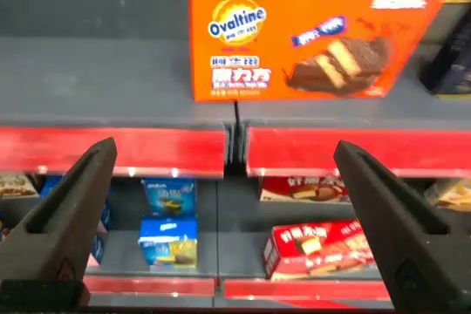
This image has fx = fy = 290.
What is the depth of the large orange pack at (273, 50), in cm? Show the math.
Real span ≈ 17.3 cm
Endpoints: (192, 50), (412, 50)
Span in the image = 412 - 192 = 220 px
Distance from the camera = focal length · real span / span in the image = 290 · 17.3 / 220 = 22.8 cm
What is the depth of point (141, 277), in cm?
55.3
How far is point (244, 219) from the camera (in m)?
0.630
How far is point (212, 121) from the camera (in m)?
0.244
